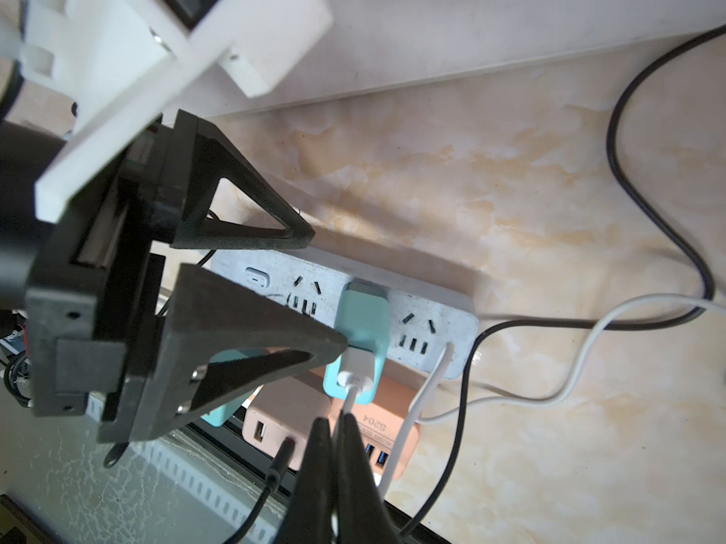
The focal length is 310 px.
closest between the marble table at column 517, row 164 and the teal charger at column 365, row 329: The teal charger.
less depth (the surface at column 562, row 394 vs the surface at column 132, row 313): The surface at column 132, row 313.
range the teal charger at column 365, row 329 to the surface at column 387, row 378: 88 millimeters.
